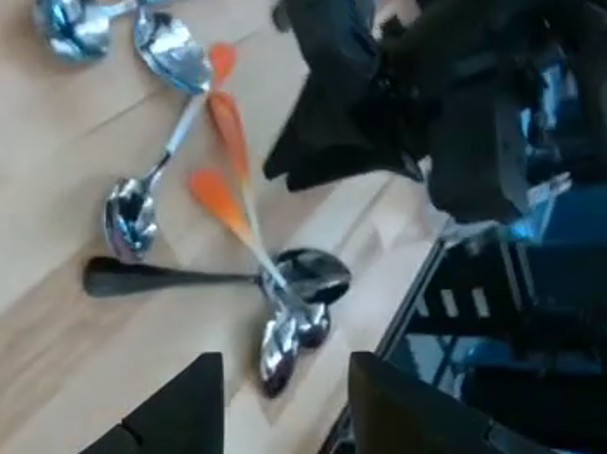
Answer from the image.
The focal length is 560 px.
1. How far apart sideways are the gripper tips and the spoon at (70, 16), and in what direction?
left: 0.086 m
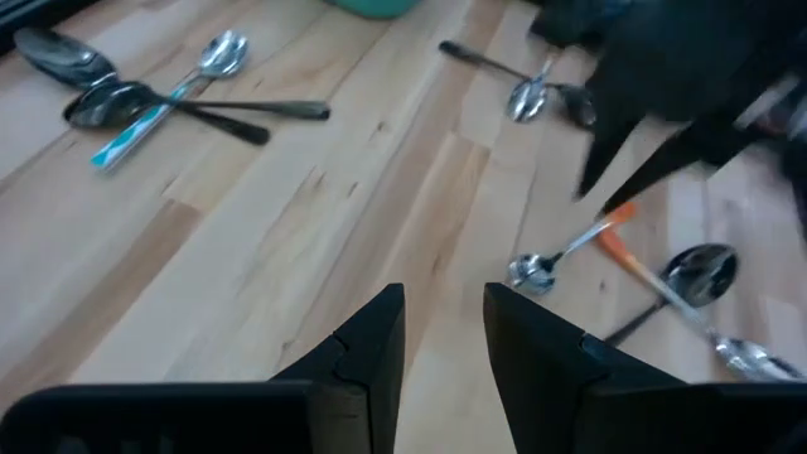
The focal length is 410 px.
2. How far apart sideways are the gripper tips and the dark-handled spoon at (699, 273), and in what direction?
right: 0.221 m
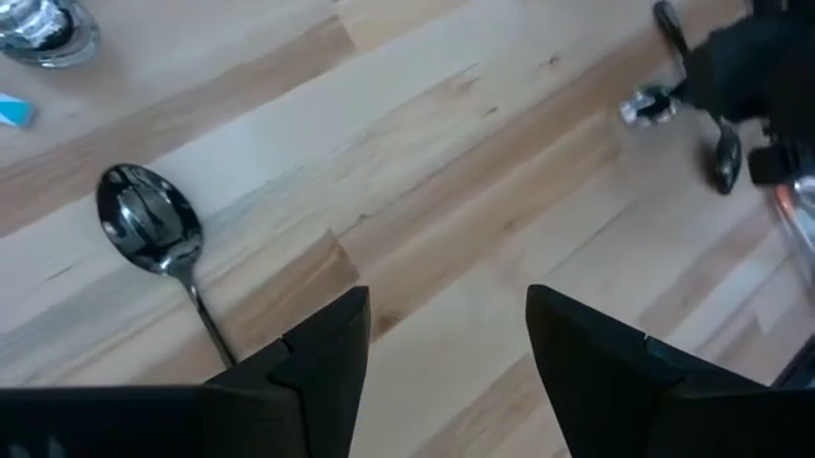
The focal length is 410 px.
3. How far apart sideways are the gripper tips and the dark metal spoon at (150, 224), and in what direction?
left: 0.153 m
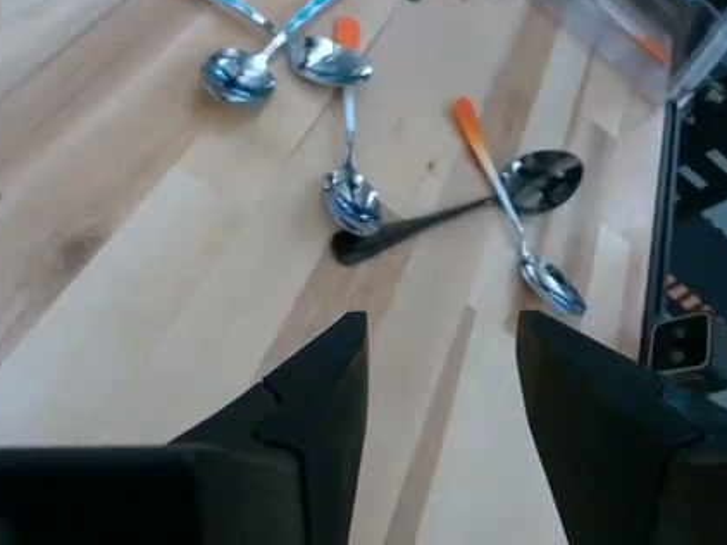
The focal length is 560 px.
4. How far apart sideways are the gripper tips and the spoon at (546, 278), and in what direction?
right: 0.090 m
